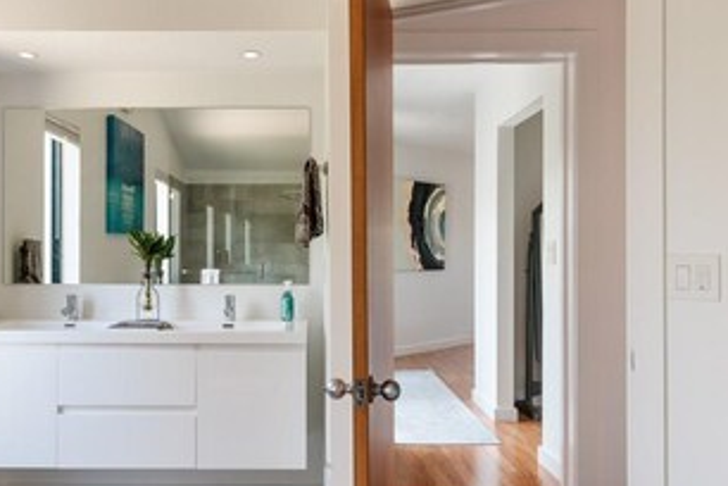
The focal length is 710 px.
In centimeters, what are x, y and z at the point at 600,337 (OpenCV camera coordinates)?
(108, 44, 337)

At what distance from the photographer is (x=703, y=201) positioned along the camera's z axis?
6.56 feet

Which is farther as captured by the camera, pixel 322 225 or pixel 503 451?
pixel 503 451

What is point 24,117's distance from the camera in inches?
131

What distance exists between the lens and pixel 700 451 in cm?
198

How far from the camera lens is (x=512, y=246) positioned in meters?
5.02

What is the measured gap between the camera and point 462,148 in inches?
328

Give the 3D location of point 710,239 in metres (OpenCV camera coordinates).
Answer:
(0.93, -0.01, 1.99)

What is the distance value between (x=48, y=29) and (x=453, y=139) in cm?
536

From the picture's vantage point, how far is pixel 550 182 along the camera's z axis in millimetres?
3934

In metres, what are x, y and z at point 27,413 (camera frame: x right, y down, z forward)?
(-1.40, 0.71, 2.84)

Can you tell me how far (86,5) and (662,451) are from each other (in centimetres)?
253

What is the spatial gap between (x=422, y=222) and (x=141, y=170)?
5067 millimetres

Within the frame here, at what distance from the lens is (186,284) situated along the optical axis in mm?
3416

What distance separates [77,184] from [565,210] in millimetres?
2360

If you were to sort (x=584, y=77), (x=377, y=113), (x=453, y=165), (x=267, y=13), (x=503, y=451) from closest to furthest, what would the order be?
1. (x=377, y=113)
2. (x=267, y=13)
3. (x=584, y=77)
4. (x=503, y=451)
5. (x=453, y=165)

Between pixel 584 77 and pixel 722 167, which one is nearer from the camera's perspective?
pixel 722 167

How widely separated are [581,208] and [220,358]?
1.80 metres

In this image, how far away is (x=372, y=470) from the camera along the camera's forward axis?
5.59 ft

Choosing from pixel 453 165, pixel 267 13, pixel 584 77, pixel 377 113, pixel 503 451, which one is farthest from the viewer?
pixel 453 165

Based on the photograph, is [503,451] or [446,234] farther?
[446,234]

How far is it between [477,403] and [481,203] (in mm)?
1520

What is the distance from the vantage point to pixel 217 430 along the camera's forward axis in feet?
9.43
